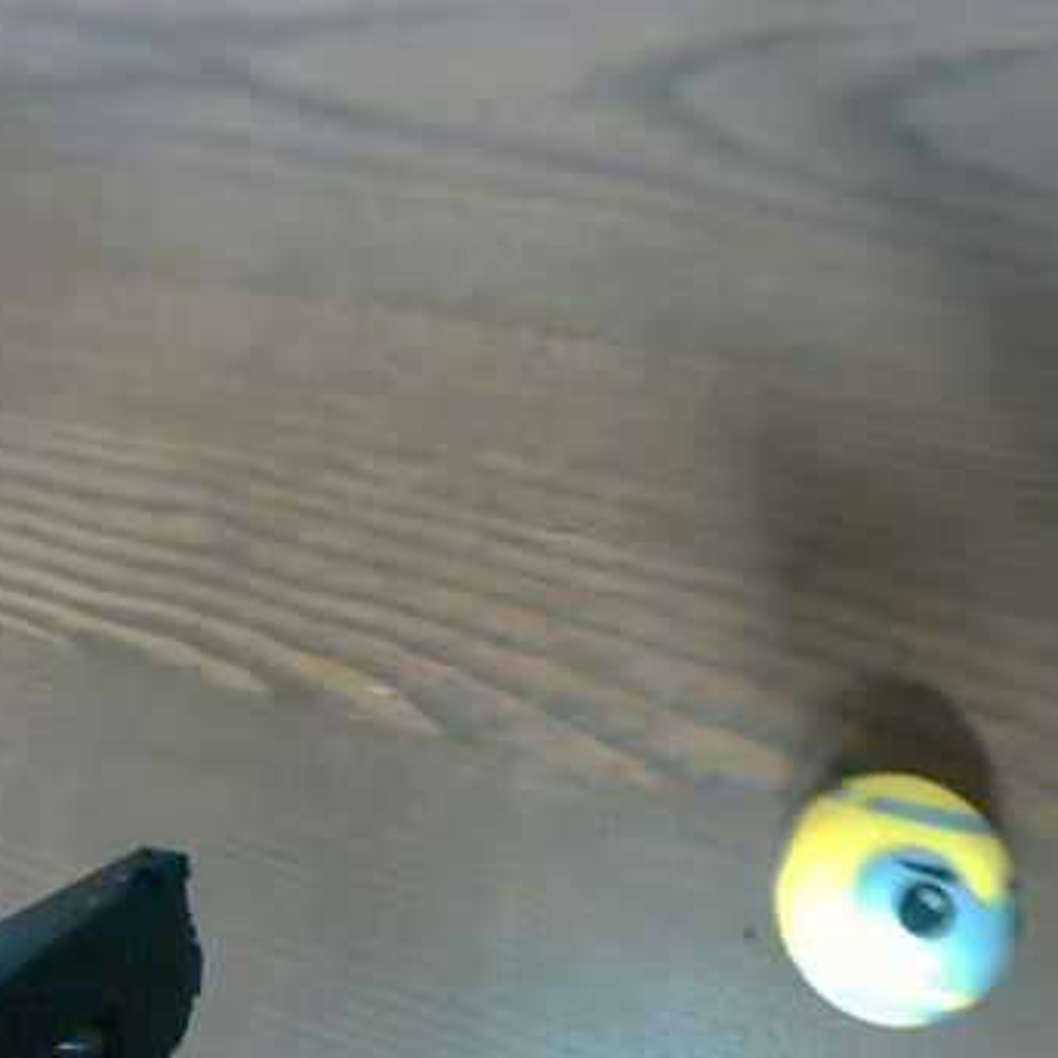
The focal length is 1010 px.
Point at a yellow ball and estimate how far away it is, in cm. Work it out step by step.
Position in the image: (896, 877)
Opposite edges: (896, 775), (896, 1025)
Apparent size = 1025 − 775 = 250 px
True size ≈ 5.6 cm
Depth = focal length × true size / apparent size = 1010 × 5.6 / 250 = 22.6 cm
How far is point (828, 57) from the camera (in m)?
0.368
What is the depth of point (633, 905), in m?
0.285
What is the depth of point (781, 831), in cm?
28.5
